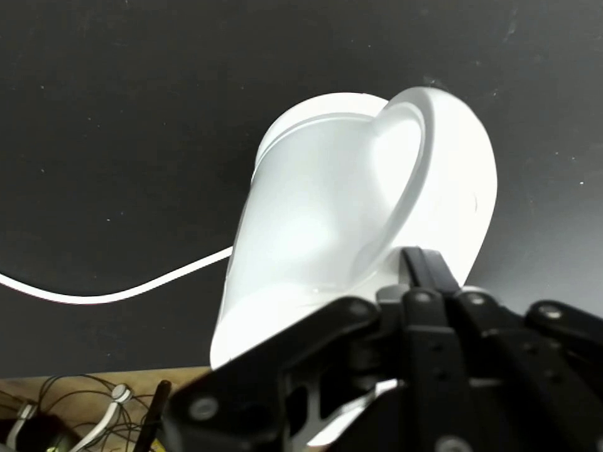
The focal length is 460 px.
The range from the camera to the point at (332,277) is 18.4 cm.
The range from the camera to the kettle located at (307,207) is 22.1 cm.
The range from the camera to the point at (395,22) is 28.5 cm.
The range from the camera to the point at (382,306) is 13.1 cm.
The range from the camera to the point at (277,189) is 24.8 cm.
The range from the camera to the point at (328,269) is 18.8 cm.
